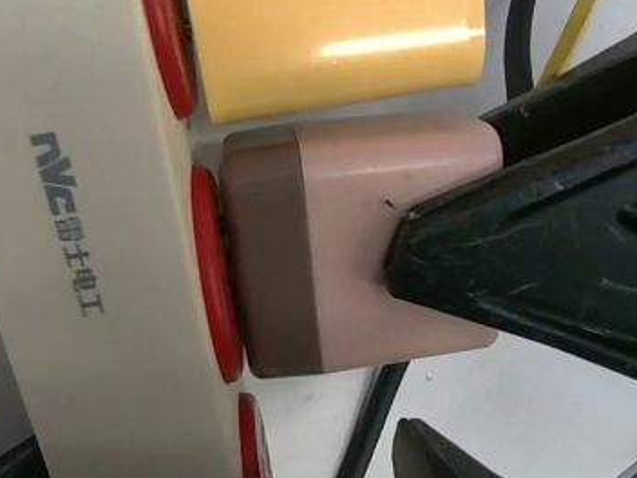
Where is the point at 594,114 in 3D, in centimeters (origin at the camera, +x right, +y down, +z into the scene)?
(4.9, -2.2, 13.0)

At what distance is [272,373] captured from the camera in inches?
4.76

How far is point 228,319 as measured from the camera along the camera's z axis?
0.106 meters

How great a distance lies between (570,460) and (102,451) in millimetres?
297

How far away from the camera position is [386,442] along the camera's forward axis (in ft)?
0.750

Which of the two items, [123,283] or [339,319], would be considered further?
[339,319]

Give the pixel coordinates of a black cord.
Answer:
(346, 469)

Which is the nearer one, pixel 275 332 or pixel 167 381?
pixel 167 381

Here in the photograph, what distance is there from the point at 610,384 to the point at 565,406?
0.046 meters

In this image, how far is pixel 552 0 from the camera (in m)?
0.250

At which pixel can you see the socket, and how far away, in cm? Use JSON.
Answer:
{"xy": [47, 234], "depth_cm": 8.7}

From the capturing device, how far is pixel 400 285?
0.370 ft

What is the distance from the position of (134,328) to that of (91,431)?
0.69 inches

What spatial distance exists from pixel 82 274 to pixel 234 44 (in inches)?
1.48

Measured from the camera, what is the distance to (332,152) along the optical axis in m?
0.111

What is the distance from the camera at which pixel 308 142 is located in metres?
0.112

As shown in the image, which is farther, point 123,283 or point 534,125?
point 534,125

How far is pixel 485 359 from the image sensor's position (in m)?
0.264

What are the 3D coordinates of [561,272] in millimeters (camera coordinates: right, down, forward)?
(38, 5, 112)
